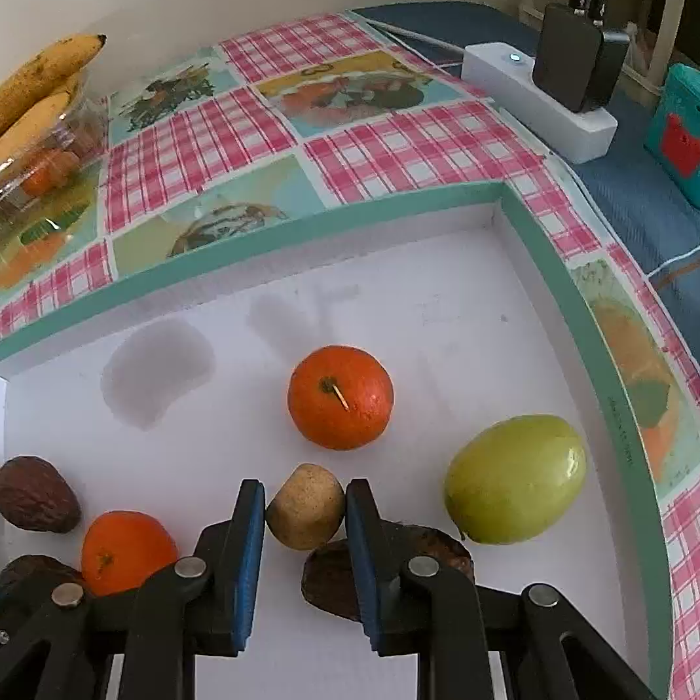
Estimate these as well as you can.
> Determine whether the small tan round fruit at <303, 516> is wider than 1 cm.
yes
> how wide would u say the orange at <340, 391> is
3.6 cm
> Estimate the distance between the camera and the orange at <340, 391>.
12.8 cm
> Which sits closer to the camera, the small tan round fruit at <303, 516> or the white power strip at <492, 67>, in this frame?
the small tan round fruit
